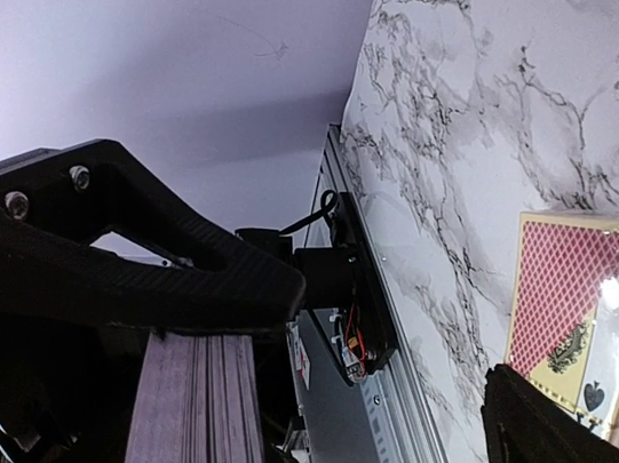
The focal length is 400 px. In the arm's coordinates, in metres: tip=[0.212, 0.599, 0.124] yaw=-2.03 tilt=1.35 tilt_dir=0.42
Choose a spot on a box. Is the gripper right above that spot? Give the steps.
Box: pixel (593, 274)
Going straight down, the gripper lands at: (340, 394)
Gap right in the picture ≈ 0.010 m
Gap up in the picture ≈ 0.027 m
Picture right, in the arm's axes = (cos(yaw), sin(yaw)) = (cos(-2.03), sin(-2.03)) = (-0.443, -0.896)
Picture up, in the arm's axes = (-sin(yaw), cos(yaw)) = (0.896, -0.443)
Move = gap right · picture right + gap up · picture up = 0.010 · (-0.443, -0.896) + 0.027 · (0.896, -0.443) = (0.020, -0.021) m
Goal = tip + move = (0.212, 0.599) + (0.020, -0.021) = (0.232, 0.578) m
Length of the move = √(0.020² + (-0.021)²) = 0.029 m
Lined up (within 0.02 m)? 0.029 ≥ 0.02, so no
